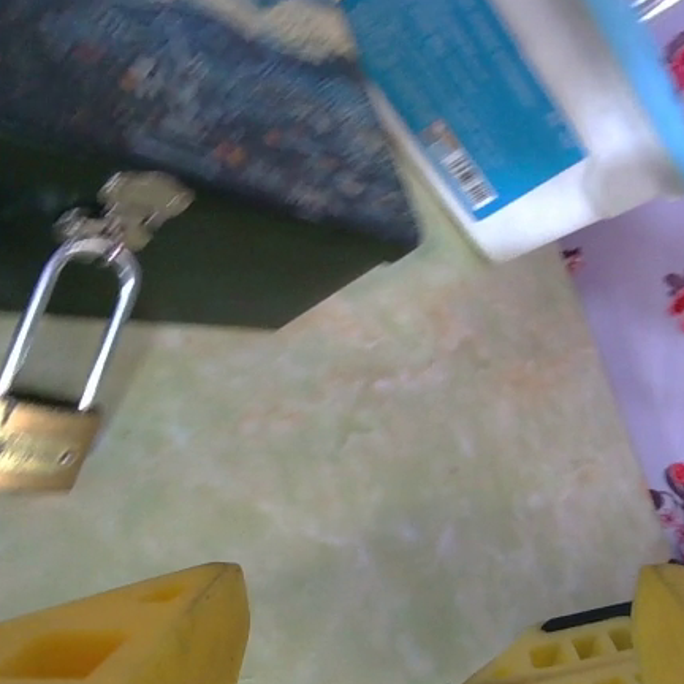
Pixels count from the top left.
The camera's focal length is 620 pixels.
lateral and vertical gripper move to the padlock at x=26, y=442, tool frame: 11.1 cm to the left, 2.7 cm down.
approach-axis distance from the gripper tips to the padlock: 6.3 cm.
